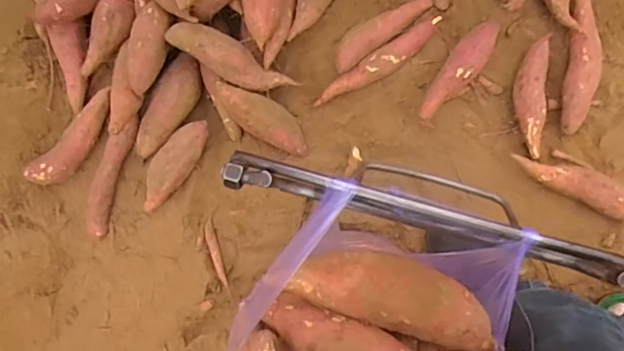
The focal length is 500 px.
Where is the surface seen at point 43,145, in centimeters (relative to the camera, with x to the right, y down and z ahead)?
(-58.9, -6.6, 109.4)

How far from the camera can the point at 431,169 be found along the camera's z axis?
98.0 cm

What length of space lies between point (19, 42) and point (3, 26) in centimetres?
5.2

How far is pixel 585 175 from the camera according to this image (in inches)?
37.64

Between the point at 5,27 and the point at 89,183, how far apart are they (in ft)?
1.224

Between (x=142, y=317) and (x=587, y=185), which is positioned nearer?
(x=587, y=185)

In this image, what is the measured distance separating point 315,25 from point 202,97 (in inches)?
10.68

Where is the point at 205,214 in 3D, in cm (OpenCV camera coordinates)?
(-21.8, 8.0, 102.4)

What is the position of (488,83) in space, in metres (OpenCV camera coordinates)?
(0.345, -0.180, 0.977)

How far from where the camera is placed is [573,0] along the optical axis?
1002 mm

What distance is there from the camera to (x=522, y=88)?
0.960 metres

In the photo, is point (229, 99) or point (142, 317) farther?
point (142, 317)

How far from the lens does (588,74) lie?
36.84 inches

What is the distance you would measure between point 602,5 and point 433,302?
90.2 cm

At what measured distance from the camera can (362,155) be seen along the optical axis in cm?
96.3

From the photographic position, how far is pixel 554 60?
98.8cm

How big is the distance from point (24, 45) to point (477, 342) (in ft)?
3.490

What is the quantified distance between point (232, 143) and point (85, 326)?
50.4 centimetres

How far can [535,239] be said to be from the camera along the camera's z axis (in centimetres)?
33.4

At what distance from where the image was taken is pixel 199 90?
1011 millimetres
